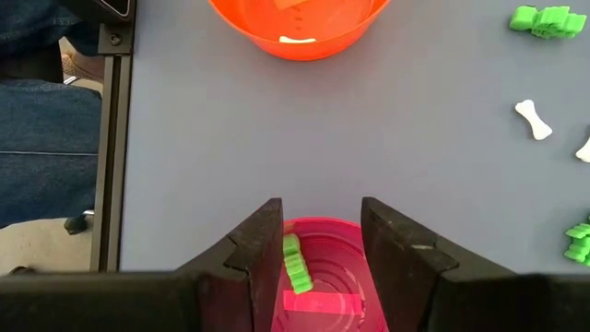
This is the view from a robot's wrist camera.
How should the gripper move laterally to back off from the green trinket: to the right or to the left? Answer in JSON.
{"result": "right"}

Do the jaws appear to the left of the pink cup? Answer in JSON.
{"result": true}

